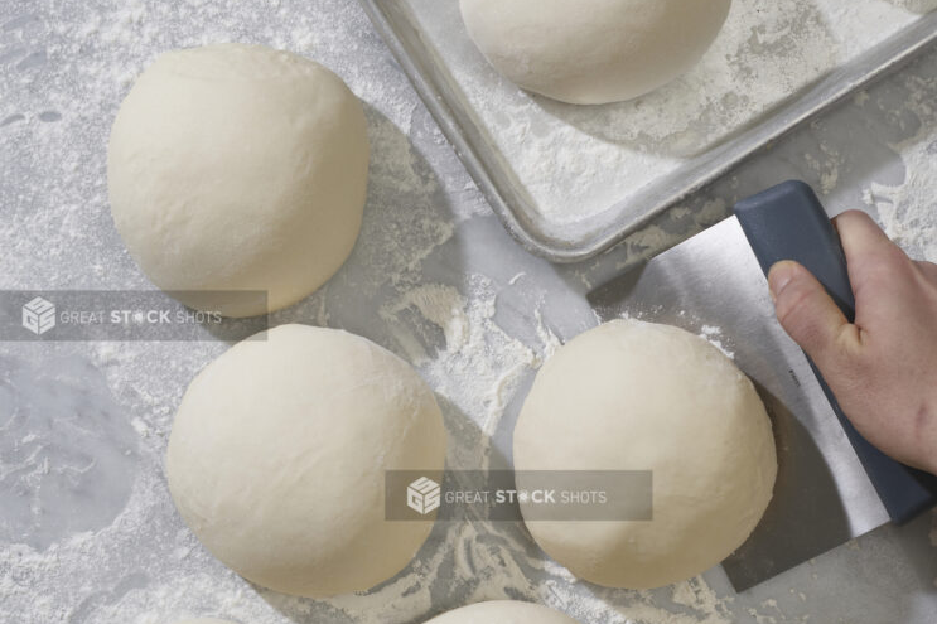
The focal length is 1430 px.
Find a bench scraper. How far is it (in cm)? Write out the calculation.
Location: (781, 376)
Edges: (715, 227), (845, 540)
Size in the image = √((845 − 715)² + (540 − 227)²) = 339 px
Physical size ≈ 14.5 cm
Depth = focal length × physical size ÷ size in the image = 1430 × 14.5 ÷ 339 = 61.2 cm
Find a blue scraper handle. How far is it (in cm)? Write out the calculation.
Location: (825, 257)
Edges: (772, 187), (913, 514)
Size in the image = √((913 − 772)² + (514 − 187)²) = 356 px
Physical size ≈ 14.7 cm
Depth = focal length × physical size ÷ size in the image = 1430 × 14.7 ÷ 356 = 59.0 cm
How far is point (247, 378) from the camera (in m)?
0.576
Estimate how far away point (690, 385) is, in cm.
57.9
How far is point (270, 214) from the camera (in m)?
0.575
